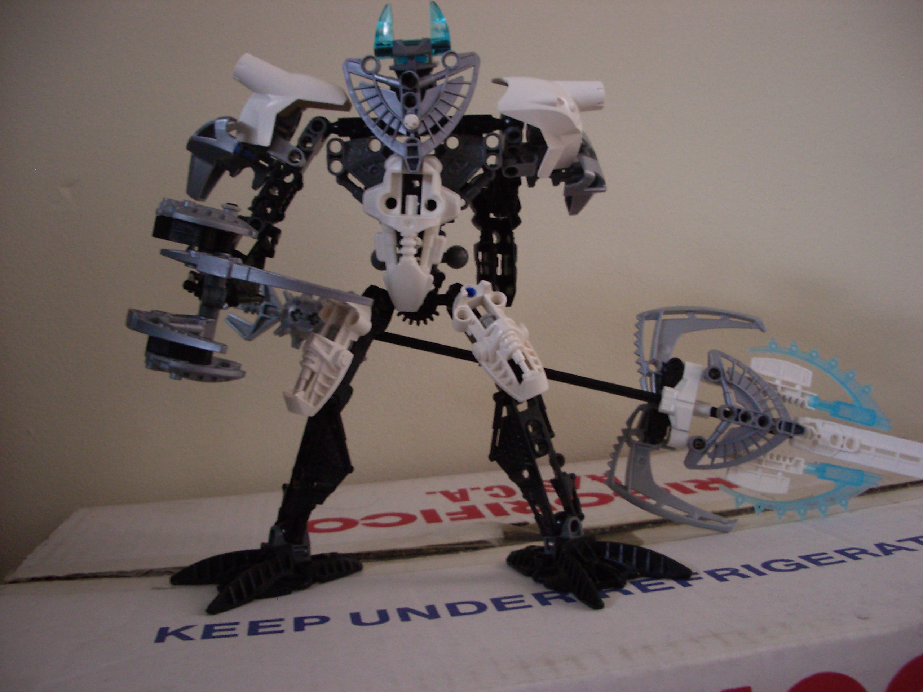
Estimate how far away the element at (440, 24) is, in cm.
36.8
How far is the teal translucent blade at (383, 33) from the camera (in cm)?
36.8
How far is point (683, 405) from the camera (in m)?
0.38
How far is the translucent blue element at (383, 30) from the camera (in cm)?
36.8
